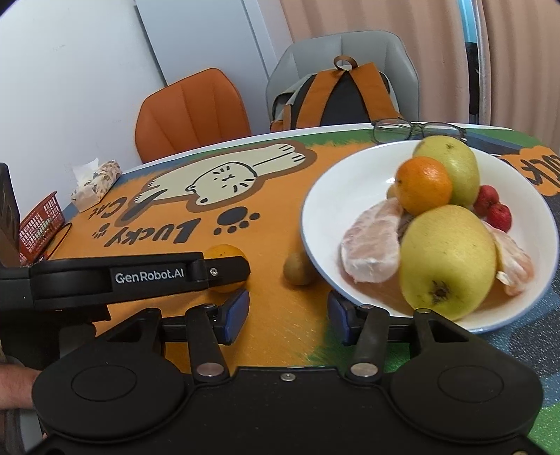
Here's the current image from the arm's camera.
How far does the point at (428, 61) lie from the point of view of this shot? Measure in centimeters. 100.7 centimeters
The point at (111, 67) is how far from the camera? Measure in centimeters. 74.7 centimeters
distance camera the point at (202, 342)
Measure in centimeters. 7.0 centimeters
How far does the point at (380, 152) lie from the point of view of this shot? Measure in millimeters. 240 millimeters
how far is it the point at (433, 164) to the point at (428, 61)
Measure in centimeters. 137.4 centimeters
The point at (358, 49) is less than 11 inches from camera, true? No
